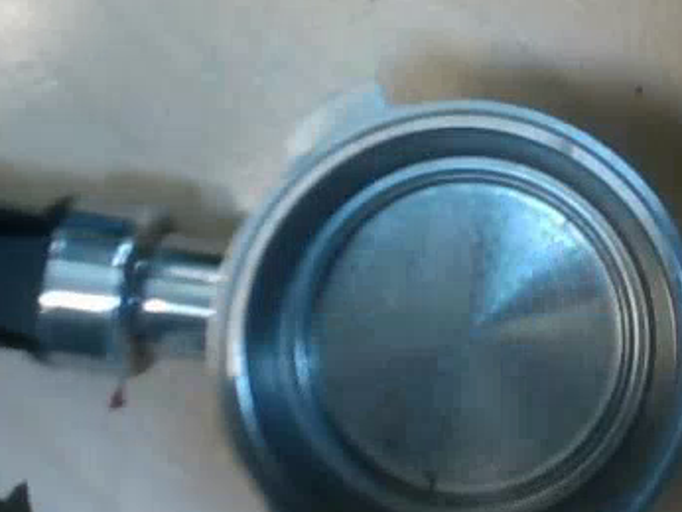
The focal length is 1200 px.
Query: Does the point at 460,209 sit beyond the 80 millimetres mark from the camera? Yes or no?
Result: yes
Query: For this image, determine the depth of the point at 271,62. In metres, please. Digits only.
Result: 0.185
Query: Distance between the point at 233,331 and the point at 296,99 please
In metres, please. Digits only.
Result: 0.048
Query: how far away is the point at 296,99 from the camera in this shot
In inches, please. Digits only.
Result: 7.3
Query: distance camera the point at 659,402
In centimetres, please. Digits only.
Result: 15.3
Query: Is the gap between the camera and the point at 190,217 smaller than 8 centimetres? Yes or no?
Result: no
